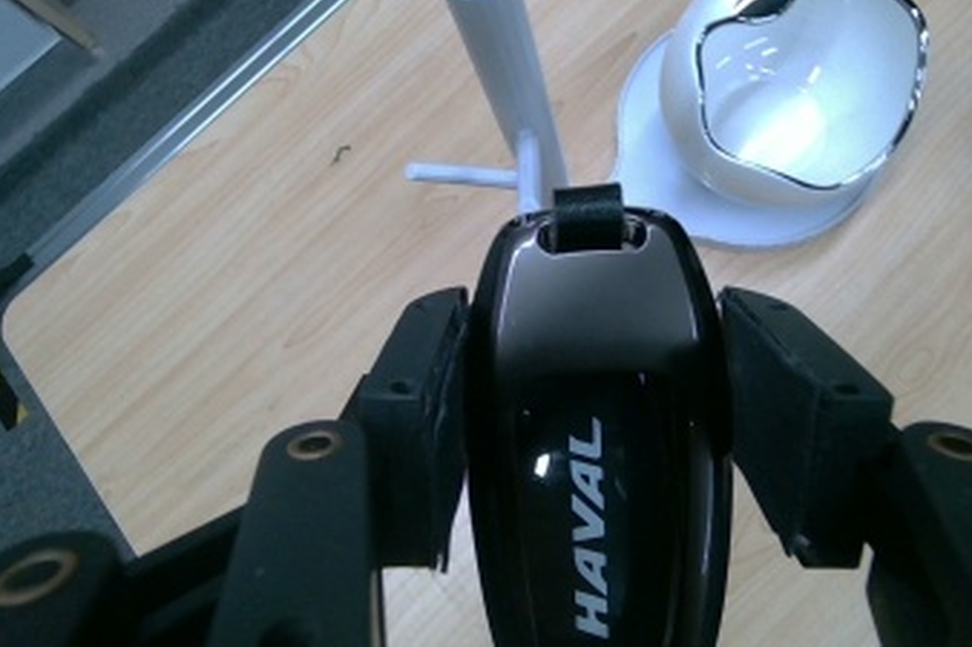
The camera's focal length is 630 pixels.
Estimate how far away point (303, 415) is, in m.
0.410
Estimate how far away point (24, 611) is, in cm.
5.0
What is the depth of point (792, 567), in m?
0.345
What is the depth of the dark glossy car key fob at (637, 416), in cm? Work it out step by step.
Physical size ≈ 3.9 cm
Endpoints: (467, 416), (729, 416)
Size in the image = 729 - 467 = 262 px
Depth = focal length · physical size / size in the image = 630 · 3.9 / 262 = 9.4 cm
